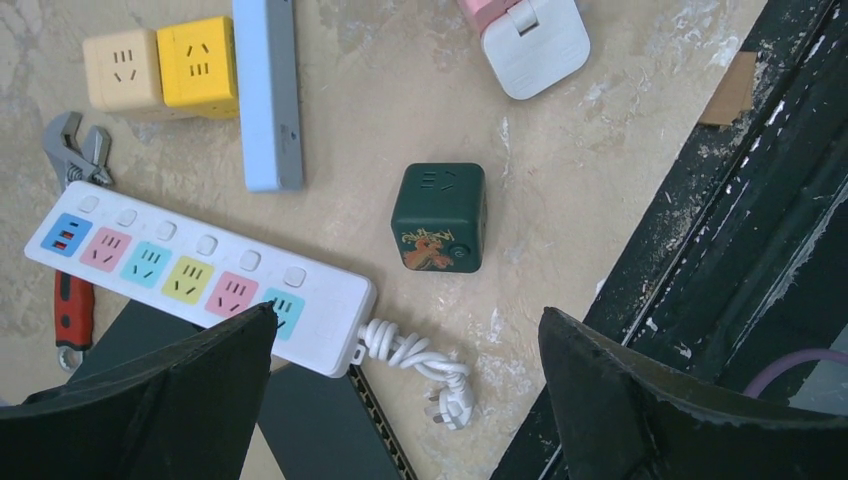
Does the end effector need a leftward or rightward shift to align with the dark green socket cube at pixel <440, 205>?
A: left
B: right
B
Distance from the jaw tips to the dark green socket cube at pixel <440, 205> along the approach axis?
A: 23 centimeters
B: 12 centimeters
C: 6 centimeters
D: 45 centimeters
B
